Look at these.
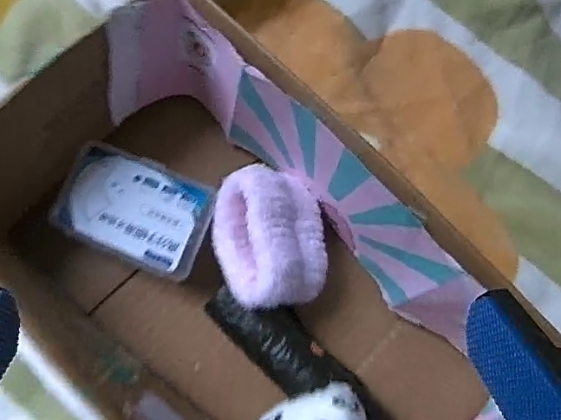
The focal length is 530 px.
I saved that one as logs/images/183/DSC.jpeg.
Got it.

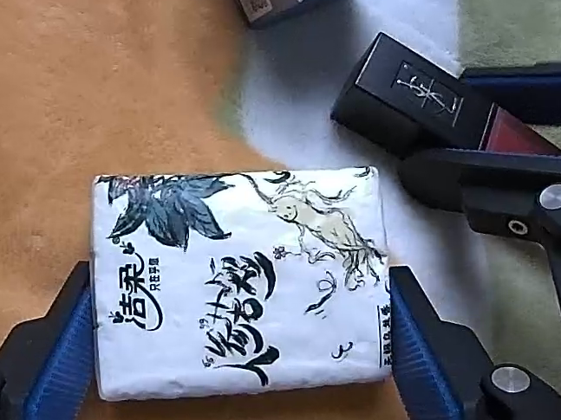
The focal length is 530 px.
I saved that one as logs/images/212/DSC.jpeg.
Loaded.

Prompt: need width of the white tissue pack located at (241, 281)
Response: 6.0 cm or so.

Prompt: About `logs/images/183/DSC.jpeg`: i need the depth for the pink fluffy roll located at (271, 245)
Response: About 26.3 cm from the camera.

